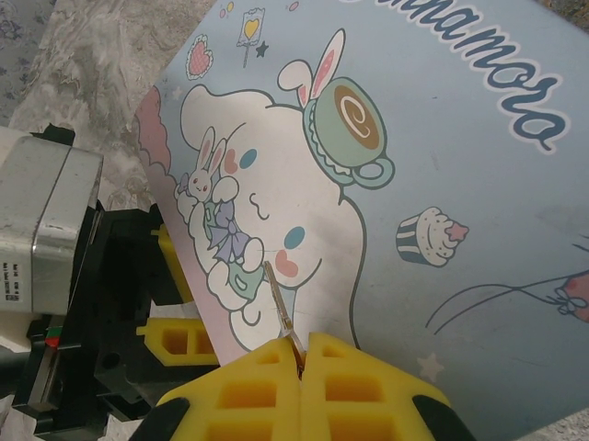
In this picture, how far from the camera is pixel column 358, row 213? Approx. 10.5 cm.
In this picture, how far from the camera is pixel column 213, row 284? Approx. 12.3 cm.
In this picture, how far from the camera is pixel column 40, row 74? Approx. 43.7 cm.
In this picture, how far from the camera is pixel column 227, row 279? Approx. 11.9 cm.
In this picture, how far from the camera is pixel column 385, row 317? Approx. 9.2 cm.
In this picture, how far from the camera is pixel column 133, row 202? Approx. 28.4 cm.
